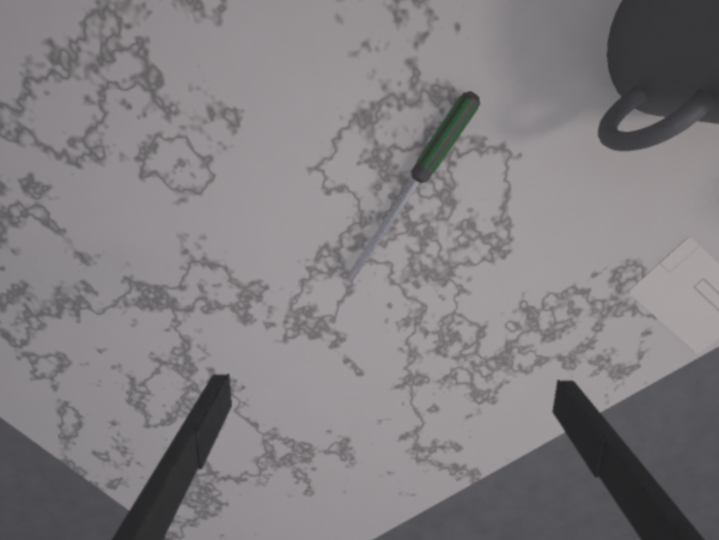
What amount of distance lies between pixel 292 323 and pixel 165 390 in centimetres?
11.6

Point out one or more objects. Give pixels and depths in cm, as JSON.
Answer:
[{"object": "screwdriver", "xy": [426, 165], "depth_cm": 28.5}, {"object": "mug", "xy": [672, 61], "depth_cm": 22.4}]

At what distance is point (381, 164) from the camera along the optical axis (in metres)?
0.297

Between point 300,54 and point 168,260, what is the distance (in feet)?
0.524

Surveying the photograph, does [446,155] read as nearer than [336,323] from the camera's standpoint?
Yes

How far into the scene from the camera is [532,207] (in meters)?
0.311

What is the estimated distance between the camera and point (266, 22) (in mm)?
264

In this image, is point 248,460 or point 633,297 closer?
point 633,297

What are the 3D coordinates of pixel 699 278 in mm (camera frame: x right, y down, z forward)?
(242, 6, 335)

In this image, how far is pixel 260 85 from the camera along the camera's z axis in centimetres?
27.7

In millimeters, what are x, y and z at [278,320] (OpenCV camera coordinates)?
(-59, 36, 338)

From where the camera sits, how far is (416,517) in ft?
5.009

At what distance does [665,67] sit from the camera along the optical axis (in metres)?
0.230

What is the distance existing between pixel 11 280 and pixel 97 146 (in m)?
0.119

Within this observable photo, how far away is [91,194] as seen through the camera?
298 mm

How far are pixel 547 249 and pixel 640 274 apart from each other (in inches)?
2.87

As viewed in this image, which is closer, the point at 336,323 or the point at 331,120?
the point at 331,120

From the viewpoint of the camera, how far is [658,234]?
0.321 meters
